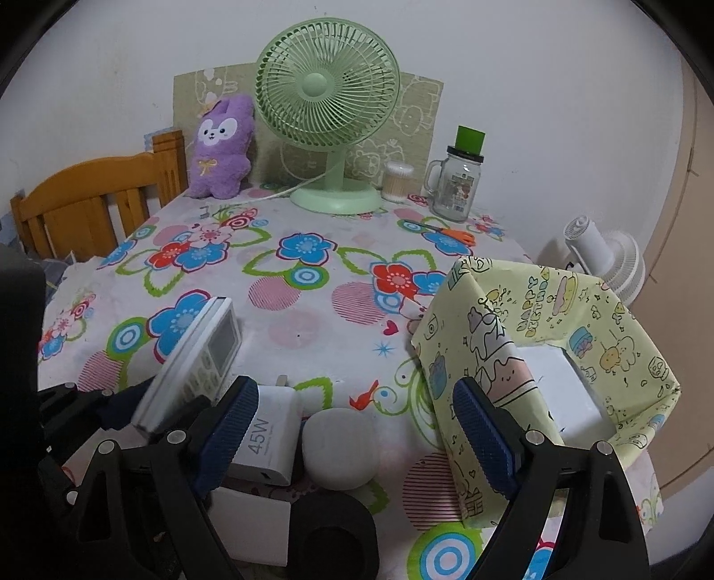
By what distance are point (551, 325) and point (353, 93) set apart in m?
0.361

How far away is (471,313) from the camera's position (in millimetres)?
141

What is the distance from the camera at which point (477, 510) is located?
112mm

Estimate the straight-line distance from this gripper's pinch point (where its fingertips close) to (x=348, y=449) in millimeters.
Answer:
49

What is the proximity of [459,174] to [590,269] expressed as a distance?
1.551 ft

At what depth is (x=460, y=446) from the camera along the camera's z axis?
0.143 metres

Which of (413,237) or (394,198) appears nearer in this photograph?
(413,237)

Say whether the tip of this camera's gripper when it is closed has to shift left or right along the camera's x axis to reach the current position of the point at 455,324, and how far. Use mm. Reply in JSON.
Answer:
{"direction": "right", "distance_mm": 59}

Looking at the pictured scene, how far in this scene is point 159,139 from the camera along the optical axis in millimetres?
404

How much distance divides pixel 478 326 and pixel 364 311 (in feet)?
0.465

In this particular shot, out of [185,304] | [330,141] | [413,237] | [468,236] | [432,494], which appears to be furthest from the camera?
[468,236]

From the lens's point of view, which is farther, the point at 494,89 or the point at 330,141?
the point at 494,89

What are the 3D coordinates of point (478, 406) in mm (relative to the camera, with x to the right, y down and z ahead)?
(46, 38, 91)

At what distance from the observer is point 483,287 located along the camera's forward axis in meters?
0.178

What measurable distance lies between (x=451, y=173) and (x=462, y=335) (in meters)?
0.406

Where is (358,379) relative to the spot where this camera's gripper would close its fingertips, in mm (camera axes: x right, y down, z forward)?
(2, 20, 76)

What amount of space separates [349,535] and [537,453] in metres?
0.111

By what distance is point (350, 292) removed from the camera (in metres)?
0.284

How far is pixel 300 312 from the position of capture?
0.253m

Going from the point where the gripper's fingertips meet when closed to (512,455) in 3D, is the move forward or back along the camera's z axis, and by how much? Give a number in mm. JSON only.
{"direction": "back", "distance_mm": 65}

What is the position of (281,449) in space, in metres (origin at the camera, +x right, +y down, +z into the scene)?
(-0.038, 0.075, 0.126)

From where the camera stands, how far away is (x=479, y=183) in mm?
573

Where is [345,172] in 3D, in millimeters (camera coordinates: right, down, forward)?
(-20, -293, 556)

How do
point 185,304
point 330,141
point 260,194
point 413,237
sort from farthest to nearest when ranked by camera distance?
point 260,194
point 413,237
point 330,141
point 185,304

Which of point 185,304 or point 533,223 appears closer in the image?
point 185,304

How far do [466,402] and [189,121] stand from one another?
0.696 meters

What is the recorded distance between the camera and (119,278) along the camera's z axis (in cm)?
25.6
